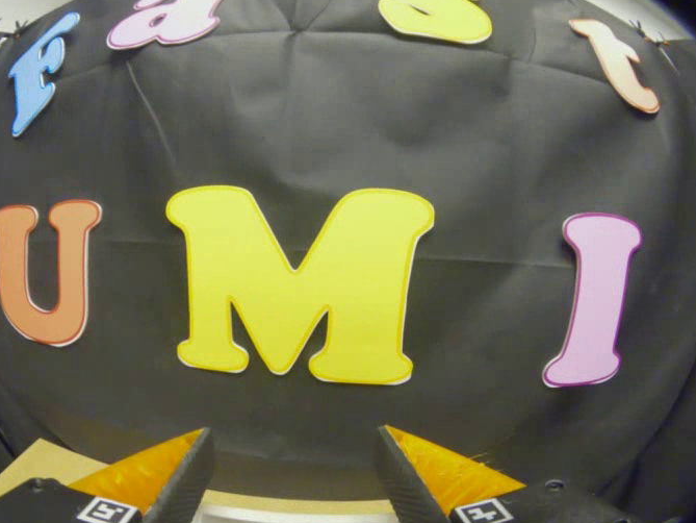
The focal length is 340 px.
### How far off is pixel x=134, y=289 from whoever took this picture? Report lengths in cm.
41.7 centimeters, roughly.

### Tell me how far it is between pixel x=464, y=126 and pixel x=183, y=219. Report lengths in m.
Roughly 0.416 meters.

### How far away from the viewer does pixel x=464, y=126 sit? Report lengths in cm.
Pixel x=464, y=126 sits about 41.2 centimeters away.

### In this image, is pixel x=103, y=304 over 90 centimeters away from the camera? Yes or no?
no

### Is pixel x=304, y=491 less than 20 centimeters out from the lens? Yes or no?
no

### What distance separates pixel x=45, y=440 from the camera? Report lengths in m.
Around 0.428 meters.

